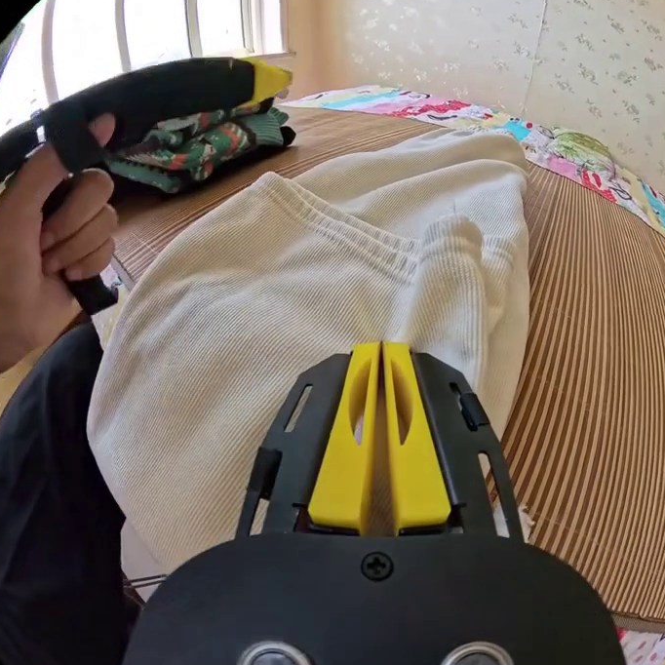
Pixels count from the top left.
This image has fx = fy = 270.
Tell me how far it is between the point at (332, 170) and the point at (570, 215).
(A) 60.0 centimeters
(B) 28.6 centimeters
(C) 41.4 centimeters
C
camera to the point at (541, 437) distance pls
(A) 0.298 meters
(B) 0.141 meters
B
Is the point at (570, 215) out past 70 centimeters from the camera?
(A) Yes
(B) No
B
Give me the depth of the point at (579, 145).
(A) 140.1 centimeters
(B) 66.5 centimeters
B
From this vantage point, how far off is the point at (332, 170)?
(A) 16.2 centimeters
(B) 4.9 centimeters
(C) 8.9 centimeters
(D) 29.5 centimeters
D
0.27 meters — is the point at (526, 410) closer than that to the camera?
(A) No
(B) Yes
B
